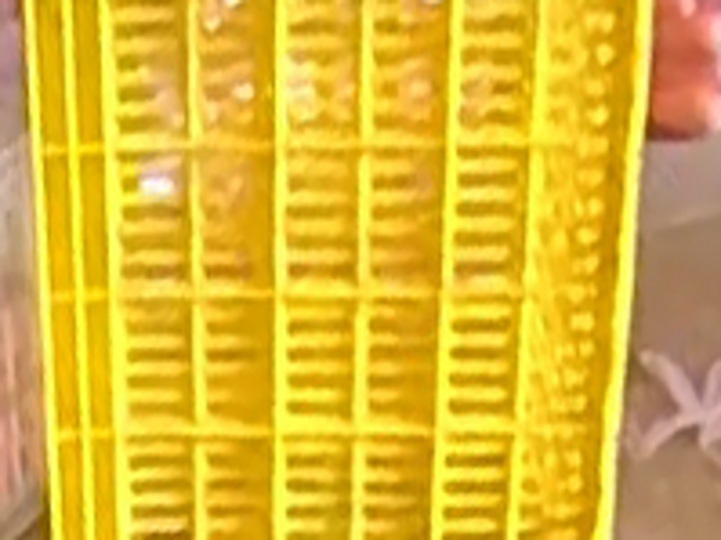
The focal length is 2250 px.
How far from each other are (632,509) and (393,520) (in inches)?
11.92

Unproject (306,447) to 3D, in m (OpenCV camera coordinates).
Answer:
(-0.029, 0.093, 1.187)

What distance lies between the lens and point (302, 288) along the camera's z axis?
113.8 cm

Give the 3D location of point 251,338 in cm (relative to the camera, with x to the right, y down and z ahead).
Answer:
(-5.4, 3.5, 113.7)

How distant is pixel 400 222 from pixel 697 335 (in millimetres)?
576

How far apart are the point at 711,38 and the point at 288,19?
941mm

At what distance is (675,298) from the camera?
1670mm

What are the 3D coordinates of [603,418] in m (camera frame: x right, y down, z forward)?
(0.125, 0.077, 1.209)

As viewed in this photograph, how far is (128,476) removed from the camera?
118.1 cm

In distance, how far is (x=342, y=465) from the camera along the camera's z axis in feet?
3.907

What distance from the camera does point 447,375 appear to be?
115.5 centimetres

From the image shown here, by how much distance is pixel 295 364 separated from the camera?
1.151m

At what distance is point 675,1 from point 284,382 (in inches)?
31.05

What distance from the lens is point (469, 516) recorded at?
1.221 meters

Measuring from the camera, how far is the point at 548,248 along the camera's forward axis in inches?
45.06

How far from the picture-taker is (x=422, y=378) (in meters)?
1.156

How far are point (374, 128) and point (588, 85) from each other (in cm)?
11.6

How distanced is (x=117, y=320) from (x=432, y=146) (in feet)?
0.589
